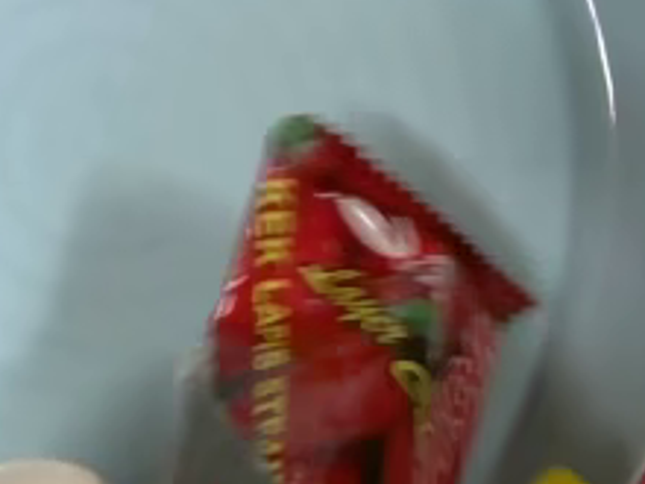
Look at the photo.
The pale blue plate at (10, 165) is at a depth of 5.6 inches.
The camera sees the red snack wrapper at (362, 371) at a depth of 4.5 inches.
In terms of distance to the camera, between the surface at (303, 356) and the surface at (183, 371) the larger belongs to the surface at (183, 371).
